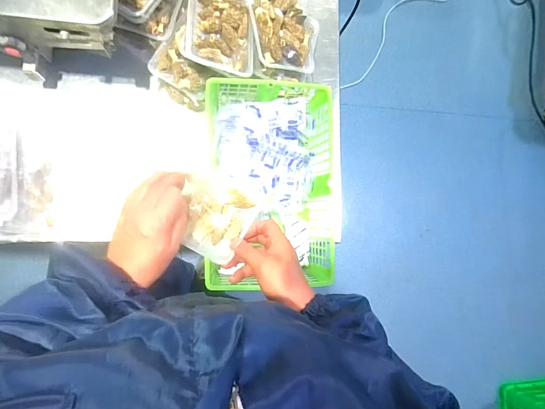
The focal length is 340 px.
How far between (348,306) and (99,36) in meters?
0.500

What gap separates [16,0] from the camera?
442 millimetres

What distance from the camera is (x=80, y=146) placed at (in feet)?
1.923

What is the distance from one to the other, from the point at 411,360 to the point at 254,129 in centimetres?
127.6

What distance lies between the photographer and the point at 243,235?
454 millimetres

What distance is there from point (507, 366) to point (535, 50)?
4.742 ft

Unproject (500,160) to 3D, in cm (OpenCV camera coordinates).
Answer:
(105.3, -20.4, 157.7)

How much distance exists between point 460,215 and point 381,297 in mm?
510

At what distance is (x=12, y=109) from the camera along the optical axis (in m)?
0.493

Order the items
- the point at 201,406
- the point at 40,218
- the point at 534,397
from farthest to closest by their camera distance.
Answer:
the point at 534,397
the point at 40,218
the point at 201,406

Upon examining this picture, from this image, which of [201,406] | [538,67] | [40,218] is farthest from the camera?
[538,67]

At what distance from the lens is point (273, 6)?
1.944 ft

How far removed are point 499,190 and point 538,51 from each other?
26.74 inches

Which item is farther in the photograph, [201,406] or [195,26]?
[195,26]

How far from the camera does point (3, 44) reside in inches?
19.33

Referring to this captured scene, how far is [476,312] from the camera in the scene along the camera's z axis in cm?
147.3

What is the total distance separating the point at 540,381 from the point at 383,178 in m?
1.130

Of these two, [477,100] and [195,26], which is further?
[477,100]

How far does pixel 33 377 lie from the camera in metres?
0.183

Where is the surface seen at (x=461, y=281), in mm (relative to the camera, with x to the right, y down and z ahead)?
(821, 334, 1481)

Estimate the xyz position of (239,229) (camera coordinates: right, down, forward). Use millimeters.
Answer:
(-45, 34, 459)

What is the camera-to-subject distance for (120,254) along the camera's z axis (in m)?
0.400
